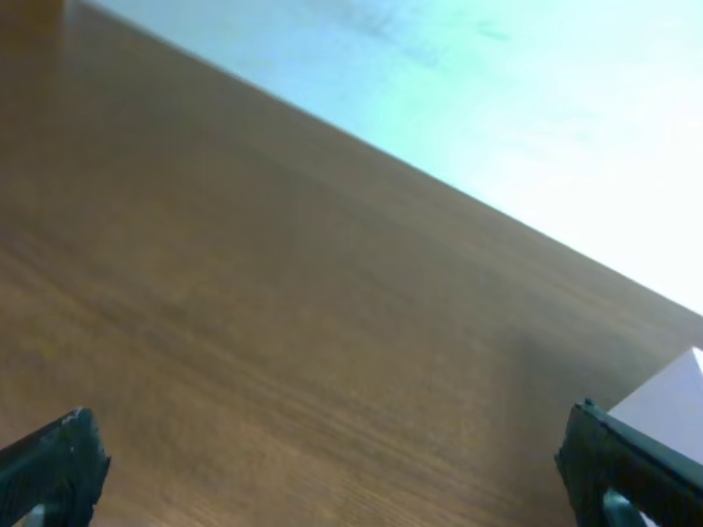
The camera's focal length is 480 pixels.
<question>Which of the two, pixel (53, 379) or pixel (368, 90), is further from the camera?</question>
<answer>pixel (368, 90)</answer>
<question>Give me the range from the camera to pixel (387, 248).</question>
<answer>approximately 43.3 cm</answer>
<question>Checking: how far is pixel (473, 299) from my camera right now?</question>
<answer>approximately 42.2 cm</answer>
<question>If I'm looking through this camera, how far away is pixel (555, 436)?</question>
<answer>approximately 33.1 cm</answer>
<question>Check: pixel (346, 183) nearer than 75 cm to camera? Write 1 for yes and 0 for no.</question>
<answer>1</answer>
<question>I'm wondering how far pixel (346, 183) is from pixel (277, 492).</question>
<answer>approximately 33.4 cm</answer>
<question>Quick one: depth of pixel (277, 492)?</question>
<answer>approximately 22.7 cm</answer>
